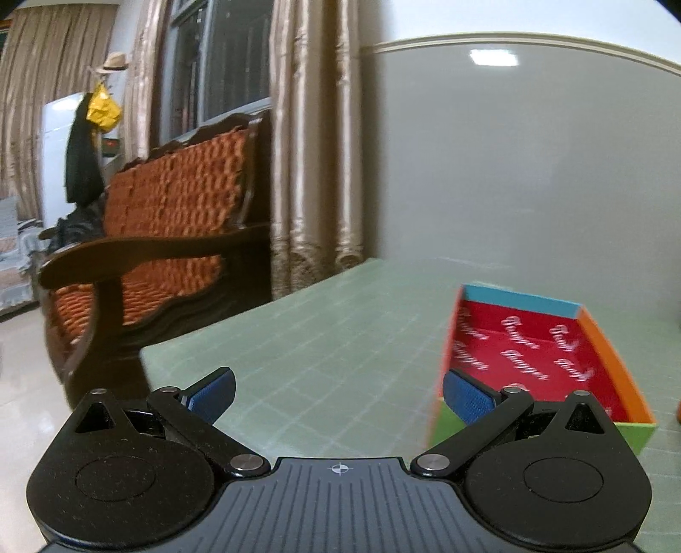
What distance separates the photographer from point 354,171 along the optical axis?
2.211ft

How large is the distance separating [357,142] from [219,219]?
41.0cm

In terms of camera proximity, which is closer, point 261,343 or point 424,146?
point 261,343

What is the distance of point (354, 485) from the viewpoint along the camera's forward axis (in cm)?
5.4

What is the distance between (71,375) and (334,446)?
1.857 feet

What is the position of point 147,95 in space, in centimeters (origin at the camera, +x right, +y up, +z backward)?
(-109.2, 113.1, -130.5)

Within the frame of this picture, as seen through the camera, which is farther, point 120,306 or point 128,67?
point 128,67

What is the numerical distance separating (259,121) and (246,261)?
36.8cm

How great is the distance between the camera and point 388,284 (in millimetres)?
540

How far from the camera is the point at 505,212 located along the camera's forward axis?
569 millimetres

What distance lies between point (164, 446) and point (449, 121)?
71.3cm

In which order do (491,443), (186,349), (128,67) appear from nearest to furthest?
(491,443) < (186,349) < (128,67)

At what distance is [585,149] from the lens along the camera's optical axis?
428 mm

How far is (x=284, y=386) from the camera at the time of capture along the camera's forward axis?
10.66 inches

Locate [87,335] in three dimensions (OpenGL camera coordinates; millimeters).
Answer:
(-501, -82, -482)

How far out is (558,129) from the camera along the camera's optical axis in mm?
449

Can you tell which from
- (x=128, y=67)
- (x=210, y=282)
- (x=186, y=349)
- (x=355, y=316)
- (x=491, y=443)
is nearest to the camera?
(x=491, y=443)

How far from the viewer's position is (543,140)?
0.48 meters

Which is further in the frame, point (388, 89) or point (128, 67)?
point (128, 67)

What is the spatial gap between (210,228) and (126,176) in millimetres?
1082

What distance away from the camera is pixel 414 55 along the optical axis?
1.869 feet

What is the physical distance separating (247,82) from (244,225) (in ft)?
3.02

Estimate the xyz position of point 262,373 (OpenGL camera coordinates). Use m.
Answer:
(-0.073, -0.075, -0.289)
